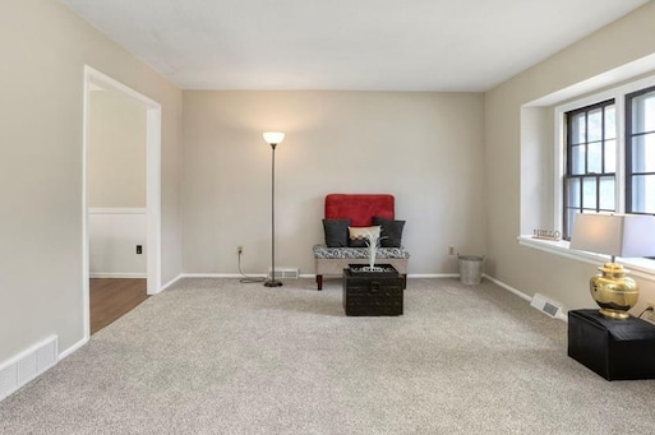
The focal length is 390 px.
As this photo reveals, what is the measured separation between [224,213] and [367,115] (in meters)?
2.29

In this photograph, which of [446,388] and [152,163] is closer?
[446,388]

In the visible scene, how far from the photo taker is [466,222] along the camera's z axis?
515 centimetres

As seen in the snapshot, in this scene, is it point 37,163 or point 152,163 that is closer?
point 37,163

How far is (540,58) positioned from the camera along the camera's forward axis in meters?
3.66

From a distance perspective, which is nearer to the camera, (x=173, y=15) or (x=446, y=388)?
(x=446, y=388)

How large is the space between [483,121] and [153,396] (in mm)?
4785

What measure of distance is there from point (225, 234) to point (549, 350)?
3814 millimetres

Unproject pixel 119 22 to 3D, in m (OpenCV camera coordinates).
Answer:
(-1.57, -1.48, 2.90)

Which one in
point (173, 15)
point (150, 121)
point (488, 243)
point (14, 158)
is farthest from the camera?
point (488, 243)

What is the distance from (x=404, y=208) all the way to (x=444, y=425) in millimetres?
3448

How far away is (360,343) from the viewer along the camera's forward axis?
2.91 m

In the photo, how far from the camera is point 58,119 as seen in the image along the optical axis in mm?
2585

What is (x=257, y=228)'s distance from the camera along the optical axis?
5.11 m

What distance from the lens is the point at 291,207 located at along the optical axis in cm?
510

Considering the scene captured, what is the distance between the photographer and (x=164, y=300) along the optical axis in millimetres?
4047

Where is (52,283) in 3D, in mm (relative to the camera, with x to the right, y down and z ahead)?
(-1813, 437, 2570)

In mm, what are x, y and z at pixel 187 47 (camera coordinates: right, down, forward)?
(-1258, -1522, 3443)

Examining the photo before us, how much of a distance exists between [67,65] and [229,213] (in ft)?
8.79

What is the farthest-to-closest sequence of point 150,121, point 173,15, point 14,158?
point 150,121
point 173,15
point 14,158

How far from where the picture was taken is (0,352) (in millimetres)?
2144

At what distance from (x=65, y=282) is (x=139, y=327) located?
767 millimetres

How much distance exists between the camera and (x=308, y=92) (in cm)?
504
